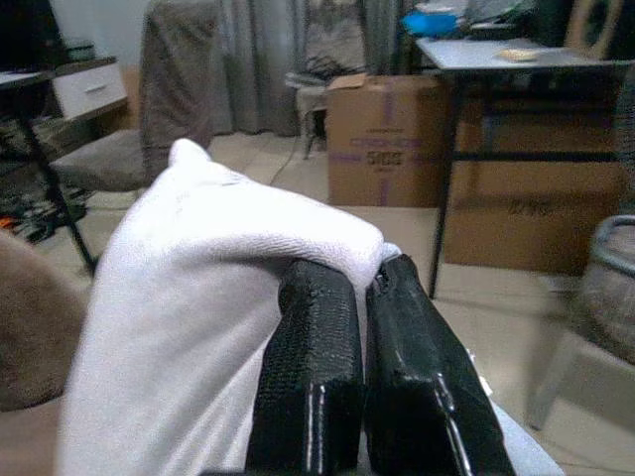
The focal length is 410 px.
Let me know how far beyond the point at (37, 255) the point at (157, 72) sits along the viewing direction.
50.3 cm
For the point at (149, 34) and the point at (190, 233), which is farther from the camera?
the point at (149, 34)
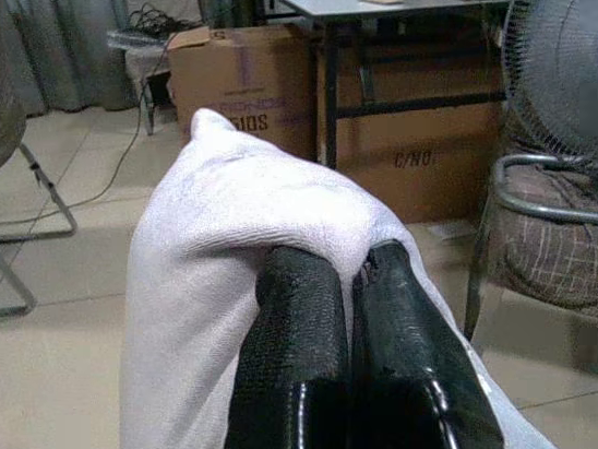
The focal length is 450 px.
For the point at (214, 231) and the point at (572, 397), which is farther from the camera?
the point at (572, 397)
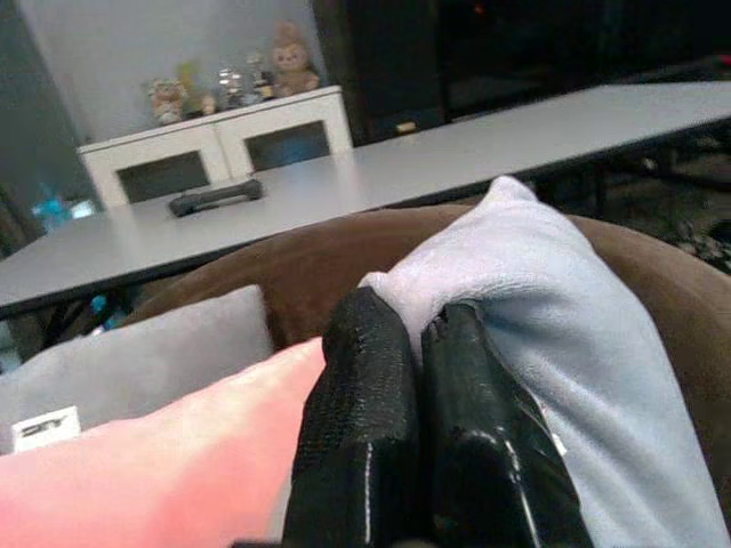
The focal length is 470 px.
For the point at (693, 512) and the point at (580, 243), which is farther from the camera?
the point at (580, 243)
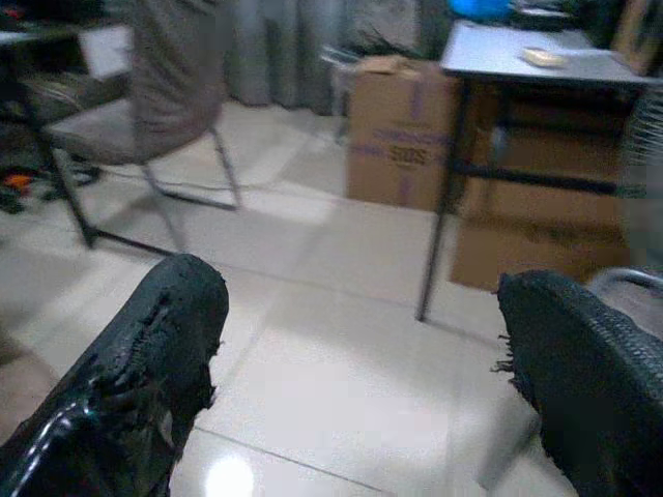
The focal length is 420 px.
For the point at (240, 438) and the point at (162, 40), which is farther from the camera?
the point at (162, 40)
